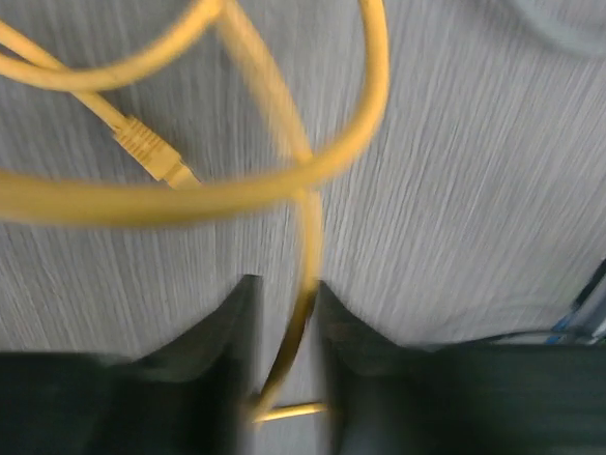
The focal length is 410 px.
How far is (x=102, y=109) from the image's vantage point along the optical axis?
0.143 meters

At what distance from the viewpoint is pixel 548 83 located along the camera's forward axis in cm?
17.4

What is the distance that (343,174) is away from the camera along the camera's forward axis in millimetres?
182

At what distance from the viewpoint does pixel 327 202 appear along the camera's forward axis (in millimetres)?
189

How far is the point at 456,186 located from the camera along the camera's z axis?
0.197 meters

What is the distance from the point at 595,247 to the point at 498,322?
0.239ft

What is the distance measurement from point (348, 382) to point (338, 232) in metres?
0.137

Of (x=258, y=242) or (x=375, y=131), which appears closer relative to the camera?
(x=375, y=131)

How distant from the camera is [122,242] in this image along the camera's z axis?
7.13 inches

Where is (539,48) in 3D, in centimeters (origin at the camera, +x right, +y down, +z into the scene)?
(9.4, -7.2, 16.4)

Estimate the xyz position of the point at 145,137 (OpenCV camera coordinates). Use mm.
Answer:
(-59, -34, 152)

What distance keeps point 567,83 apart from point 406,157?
2.90 inches

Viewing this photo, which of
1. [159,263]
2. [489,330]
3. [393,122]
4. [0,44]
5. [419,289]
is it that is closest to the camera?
[0,44]

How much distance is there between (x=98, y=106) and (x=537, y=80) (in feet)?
0.571

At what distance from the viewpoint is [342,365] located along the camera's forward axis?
7.3cm

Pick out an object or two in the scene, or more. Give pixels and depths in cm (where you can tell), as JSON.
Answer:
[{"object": "loose yellow plug", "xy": [153, 149], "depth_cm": 15.5}, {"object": "yellow cable", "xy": [308, 222]}]

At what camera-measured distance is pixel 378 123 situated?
0.558 ft

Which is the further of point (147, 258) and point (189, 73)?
point (147, 258)
